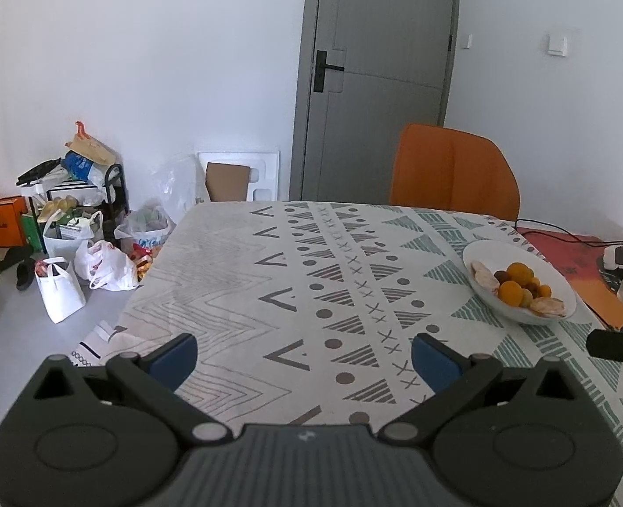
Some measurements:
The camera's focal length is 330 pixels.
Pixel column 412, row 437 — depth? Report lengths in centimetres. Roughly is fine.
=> 6 centimetres.
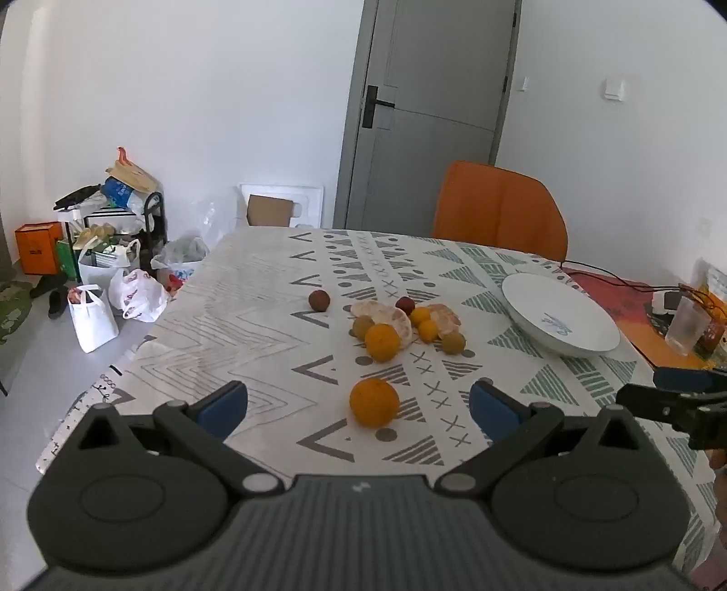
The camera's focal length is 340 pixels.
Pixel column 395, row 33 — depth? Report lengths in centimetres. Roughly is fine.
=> 133 centimetres.
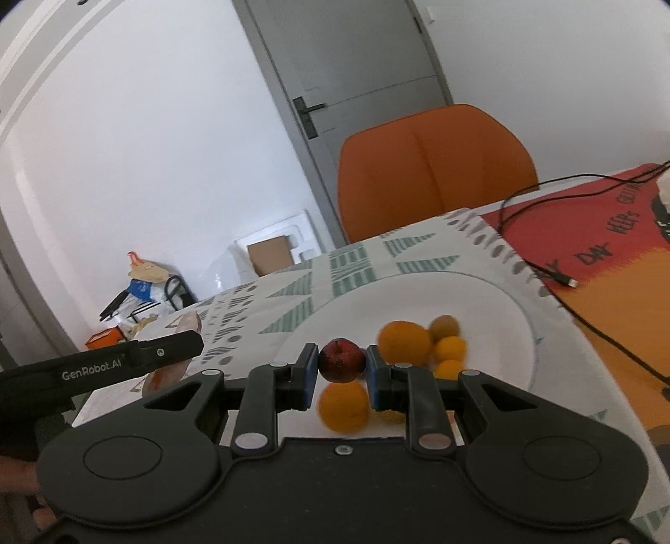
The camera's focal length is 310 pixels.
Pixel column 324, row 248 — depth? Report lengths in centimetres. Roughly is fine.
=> 178 centimetres.
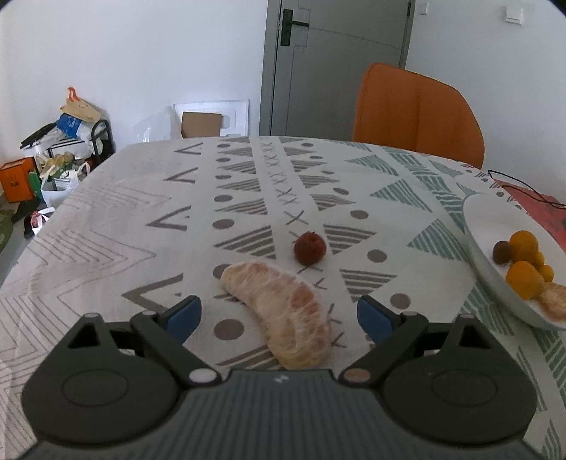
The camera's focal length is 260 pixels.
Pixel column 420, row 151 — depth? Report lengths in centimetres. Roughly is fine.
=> 68 centimetres.
